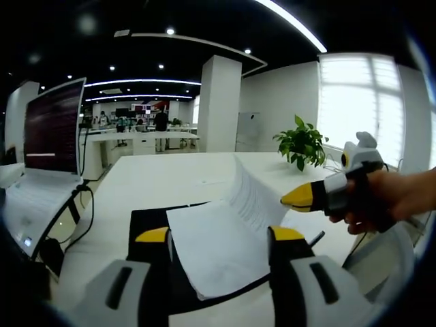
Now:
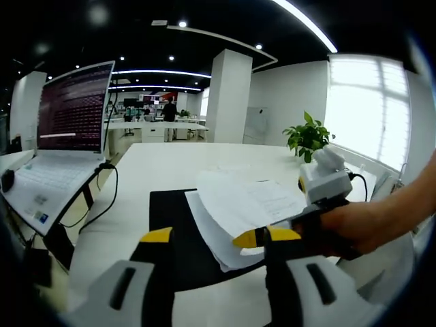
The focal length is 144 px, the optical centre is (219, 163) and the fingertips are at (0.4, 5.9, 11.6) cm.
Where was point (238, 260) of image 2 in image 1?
[219, 287]
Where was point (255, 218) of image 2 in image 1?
[238, 239]
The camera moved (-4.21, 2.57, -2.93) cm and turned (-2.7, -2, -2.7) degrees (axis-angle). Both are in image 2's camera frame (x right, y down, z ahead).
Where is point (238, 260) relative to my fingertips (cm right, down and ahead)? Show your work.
Match in image 1: (219, 287)
Lens distortion: too large to triangulate
Depth by eye: about 22.1 cm
Right of the camera: about 3.5 cm
Down from the camera: about 18.0 cm
Offset = (right, down, depth) - fingertips = (3.5, 18.0, 22.1) - (0.4, 5.9, 11.6) = (3.1, 12.1, 10.5) cm
Is that point where the fingertips would close? no
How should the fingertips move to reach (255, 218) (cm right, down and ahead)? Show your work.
Match in image 1: (238, 239)
Lens distortion: significant, but it mostly cancels in the depth
Corrected for the turn = (238, 239) rotated by (2.7, 2, 2.7) degrees = (239, 232)
Shift in x = 239 - 255 = -16 px
Pixels from centre = 239 - 219 = 20 px
Depth = (focal length * move right - pixels from centre * move ahead) / shift = (144 * (-4.21) - 20 * (-2.93)) / (-16) = (-606.24 - (-58.6)) / (-16) = -547.64 / (-16) = 34.2 cm
Right of the camera: about 9.2 cm
Down from the camera: about 14.1 cm
Offset = (right, down, depth) - fingertips = (9.2, 14.1, 34.2) - (0.4, 5.9, 11.6) = (8.8, 8.2, 22.6) cm
Is that point where the fingertips would close? no
